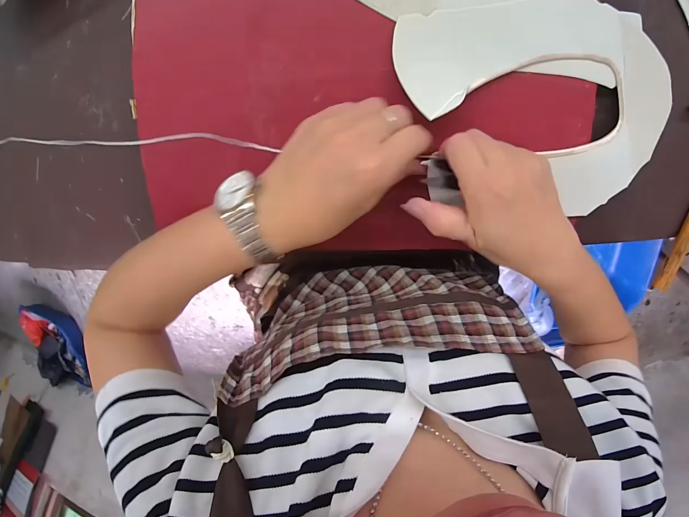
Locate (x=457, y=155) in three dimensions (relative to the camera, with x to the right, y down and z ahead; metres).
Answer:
(0.072, -0.067, 0.205)

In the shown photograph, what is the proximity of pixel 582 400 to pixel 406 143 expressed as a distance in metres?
0.217

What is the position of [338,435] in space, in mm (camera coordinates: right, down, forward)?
(-7, 104, 184)

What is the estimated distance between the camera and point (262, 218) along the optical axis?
209mm

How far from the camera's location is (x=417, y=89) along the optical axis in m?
0.211

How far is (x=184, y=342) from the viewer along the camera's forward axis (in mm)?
1381

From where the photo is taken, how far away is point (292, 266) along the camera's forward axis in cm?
41.8

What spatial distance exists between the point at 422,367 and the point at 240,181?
17.2 centimetres

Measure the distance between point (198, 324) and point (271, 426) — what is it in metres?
1.258

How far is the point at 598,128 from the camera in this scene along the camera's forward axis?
21.8cm

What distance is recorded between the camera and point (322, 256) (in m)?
0.401

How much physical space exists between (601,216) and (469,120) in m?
0.163

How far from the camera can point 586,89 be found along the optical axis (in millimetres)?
203

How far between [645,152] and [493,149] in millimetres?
184

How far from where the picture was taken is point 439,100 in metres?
0.212

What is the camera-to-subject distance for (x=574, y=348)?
0.307m

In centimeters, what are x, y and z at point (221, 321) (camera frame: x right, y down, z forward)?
(-50.0, 25.4, 130.5)

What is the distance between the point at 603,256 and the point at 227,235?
125.6 centimetres
